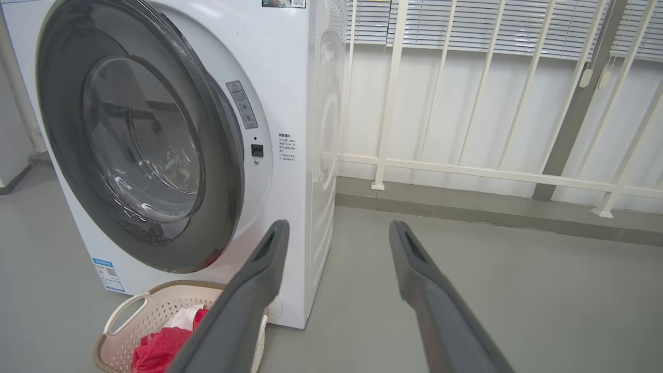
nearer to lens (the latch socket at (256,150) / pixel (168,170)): The latch socket at (256,150).
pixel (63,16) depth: 37.1 cm.
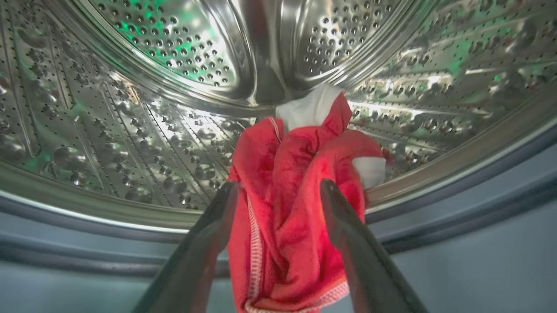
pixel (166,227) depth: 17.1 cm.
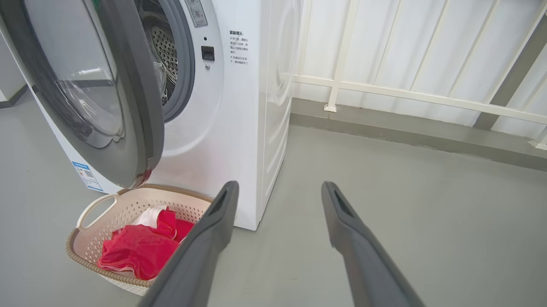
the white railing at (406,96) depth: 106.0 cm.
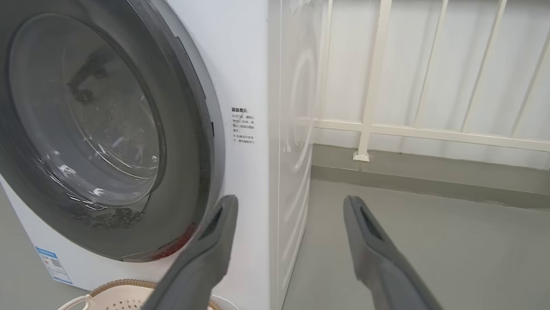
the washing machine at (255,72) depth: 31.3 cm.
